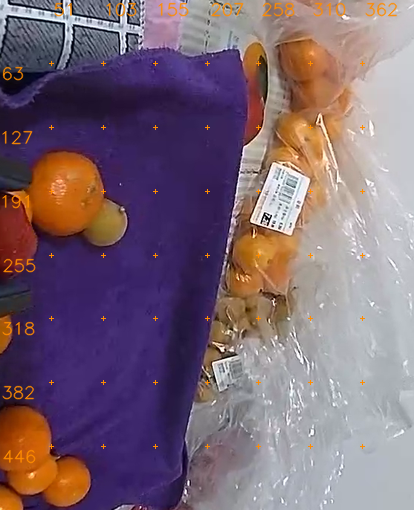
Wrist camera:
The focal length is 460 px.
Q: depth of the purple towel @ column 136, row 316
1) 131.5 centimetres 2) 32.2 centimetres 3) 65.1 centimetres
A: 2)
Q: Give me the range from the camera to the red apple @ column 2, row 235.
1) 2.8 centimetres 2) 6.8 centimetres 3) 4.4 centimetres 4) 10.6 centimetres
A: 4)
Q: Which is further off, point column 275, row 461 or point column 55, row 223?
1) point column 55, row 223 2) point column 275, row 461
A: 2)
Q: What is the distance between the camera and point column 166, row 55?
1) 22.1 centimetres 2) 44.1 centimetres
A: 1)
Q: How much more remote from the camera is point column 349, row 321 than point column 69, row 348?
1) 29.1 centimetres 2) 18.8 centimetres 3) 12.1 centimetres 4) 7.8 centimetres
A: 3)
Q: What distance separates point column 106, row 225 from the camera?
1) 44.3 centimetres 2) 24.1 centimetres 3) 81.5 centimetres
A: 2)
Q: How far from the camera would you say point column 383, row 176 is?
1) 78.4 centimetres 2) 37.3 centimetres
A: 2)
